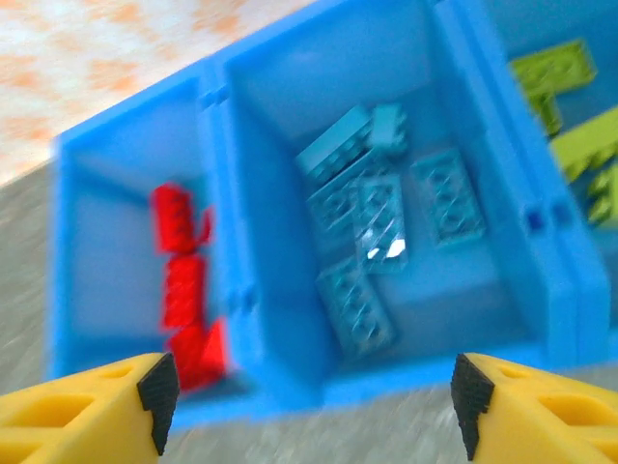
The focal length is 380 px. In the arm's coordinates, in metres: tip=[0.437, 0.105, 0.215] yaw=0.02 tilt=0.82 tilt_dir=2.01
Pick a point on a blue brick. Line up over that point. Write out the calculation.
Blue brick: at (377, 197)
Going straight down, the gripper lands at: (423, 348)
Offset right in the image: about -0.019 m
Offset up in the image: about 0.103 m
Image right, in the arm's axes = (cos(yaw), sin(yaw)) = (cos(0.02), sin(0.02)) = (1.000, 0.020)
Image up, in the arm's axes = (-sin(yaw), cos(yaw)) = (-0.020, 1.000)
Move = offset right * image right + offset up * image up = -0.019 * (1.000, 0.020) + 0.103 * (-0.020, 1.000) = (-0.021, 0.103) m
New position = tip + move = (0.437, 0.105) + (-0.021, 0.103) = (0.416, 0.208) m
Distance to move = sqrt((-0.021)^2 + 0.103^2) = 0.105 m
Lined up already (within 0.02 m)? 0.105 >= 0.02, so no
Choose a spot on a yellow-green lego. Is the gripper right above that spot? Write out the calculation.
Yellow-green lego: at (563, 68)
Going straight down, the gripper lands at: (423, 348)
Offset right in the image: about 0.114 m
Offset up in the image: about 0.191 m
Image right, in the arm's axes = (cos(yaw), sin(yaw)) = (cos(0.02), sin(0.02)) = (1.000, 0.020)
Image up, in the arm's axes = (-sin(yaw), cos(yaw)) = (-0.020, 1.000)
Move = offset right * image right + offset up * image up = 0.114 * (1.000, 0.020) + 0.191 * (-0.020, 1.000) = (0.110, 0.193) m
New position = tip + move = (0.437, 0.105) + (0.110, 0.193) = (0.547, 0.298) m
Distance to move = sqrt(0.110^2 + 0.193^2) = 0.222 m
Lined up (within 0.02 m)? 0.222 >= 0.02, so no
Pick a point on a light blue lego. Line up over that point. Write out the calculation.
Light blue lego: at (361, 323)
Going straight down, the gripper lands at: (423, 348)
Offset right in the image: about -0.039 m
Offset up in the image: about 0.018 m
Image right, in the arm's axes = (cos(yaw), sin(yaw)) = (cos(0.02), sin(0.02)) = (1.000, 0.020)
Image up, in the arm's axes = (-sin(yaw), cos(yaw)) = (-0.020, 1.000)
Move = offset right * image right + offset up * image up = -0.039 * (1.000, 0.020) + 0.018 * (-0.020, 1.000) = (-0.039, 0.017) m
New position = tip + move = (0.437, 0.105) + (-0.039, 0.017) = (0.398, 0.122) m
Distance to move = sqrt((-0.039)^2 + 0.017^2) = 0.043 m
Lined up already (within 0.02 m)? 0.043 >= 0.02, so no
